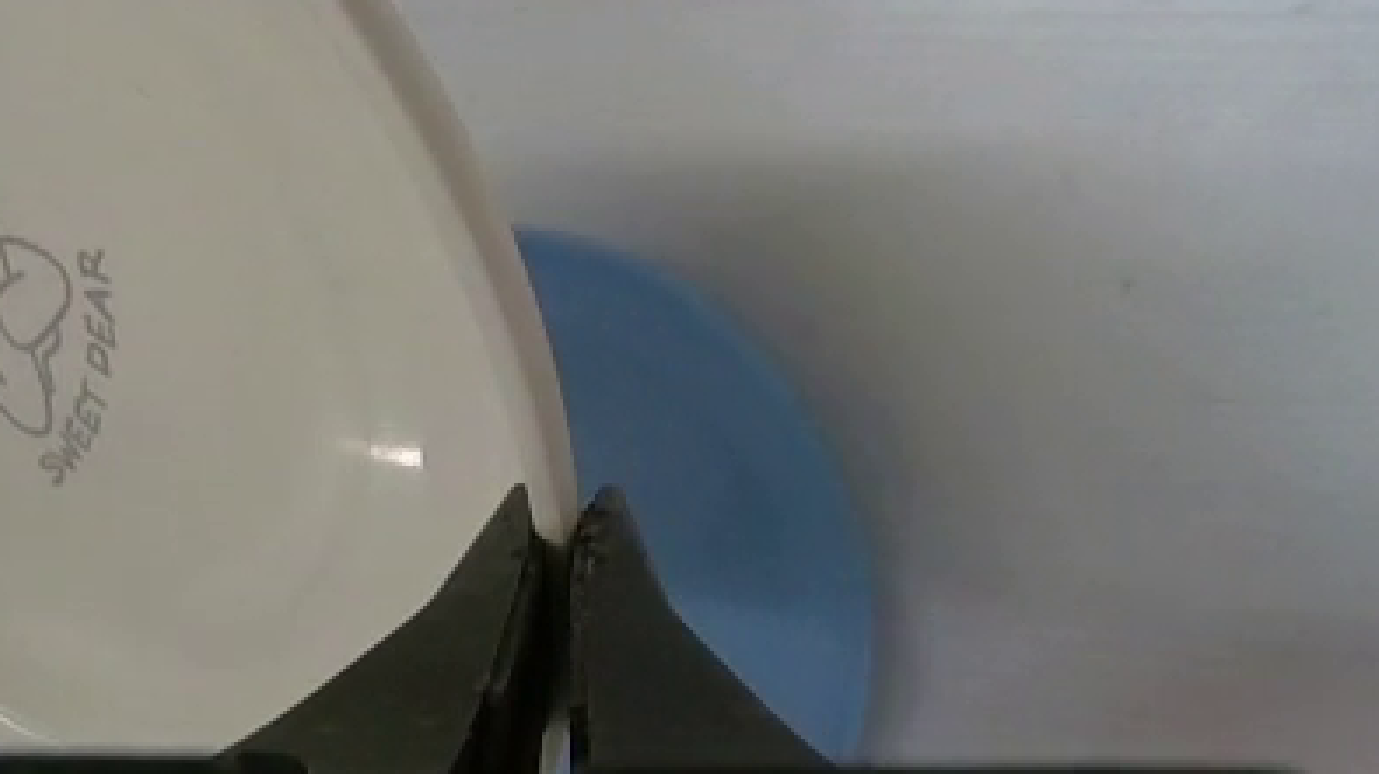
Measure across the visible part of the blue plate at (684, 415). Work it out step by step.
Actual size: about 14.4 cm
Edges: (536, 231), (870, 681)
Size in pixels = sqrt((870 - 536)^2 + (681 - 231)^2) = 560 px
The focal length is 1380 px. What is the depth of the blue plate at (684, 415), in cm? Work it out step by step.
Distance = focal length * actual size / size in pixels = 1380 * 14.4 / 560 = 35.5 cm
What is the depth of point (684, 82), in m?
0.35
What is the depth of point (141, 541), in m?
0.19
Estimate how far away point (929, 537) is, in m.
0.34
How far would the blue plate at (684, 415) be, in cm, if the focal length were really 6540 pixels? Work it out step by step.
Distance = focal length * actual size / size in pixels = 6540 * 14.4 / 560 = 168.2 cm
